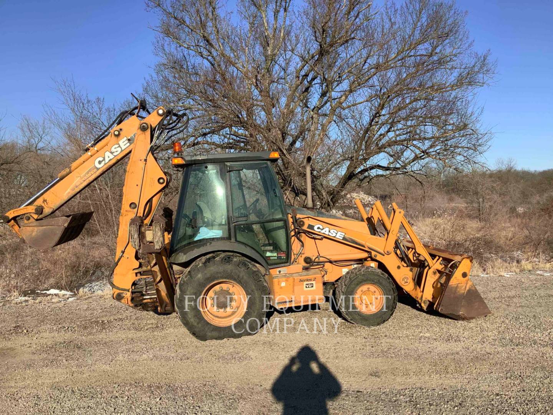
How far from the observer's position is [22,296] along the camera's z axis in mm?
6336

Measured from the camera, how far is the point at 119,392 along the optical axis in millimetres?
3227

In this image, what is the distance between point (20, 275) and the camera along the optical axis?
7.34m

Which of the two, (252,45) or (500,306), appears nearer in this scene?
(500,306)

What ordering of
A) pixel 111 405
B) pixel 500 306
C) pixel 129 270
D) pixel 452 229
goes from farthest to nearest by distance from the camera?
pixel 452 229, pixel 500 306, pixel 129 270, pixel 111 405

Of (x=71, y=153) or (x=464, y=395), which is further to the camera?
(x=71, y=153)

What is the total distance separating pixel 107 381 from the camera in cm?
341

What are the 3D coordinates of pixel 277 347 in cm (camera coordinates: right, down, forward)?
(1, 151, 406)

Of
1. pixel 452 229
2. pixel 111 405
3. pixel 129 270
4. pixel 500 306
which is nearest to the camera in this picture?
pixel 111 405

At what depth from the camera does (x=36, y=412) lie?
9.68 ft

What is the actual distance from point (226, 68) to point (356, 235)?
21.9 feet

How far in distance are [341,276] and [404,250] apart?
99 cm

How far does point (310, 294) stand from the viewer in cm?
451

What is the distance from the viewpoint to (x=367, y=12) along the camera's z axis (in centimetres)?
1017

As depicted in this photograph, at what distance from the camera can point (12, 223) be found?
4059 mm

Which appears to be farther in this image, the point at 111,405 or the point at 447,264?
the point at 447,264

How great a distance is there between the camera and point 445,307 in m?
4.46

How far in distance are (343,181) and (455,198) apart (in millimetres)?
6402

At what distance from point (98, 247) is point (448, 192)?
12.1 metres

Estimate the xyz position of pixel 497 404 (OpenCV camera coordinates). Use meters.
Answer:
(1.72, 1.53, 2.92)

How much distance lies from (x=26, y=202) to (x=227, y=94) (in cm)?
626

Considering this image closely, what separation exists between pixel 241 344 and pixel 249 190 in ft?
5.71

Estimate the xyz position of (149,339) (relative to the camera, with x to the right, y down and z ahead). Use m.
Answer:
(-1.46, 1.52, 4.31)
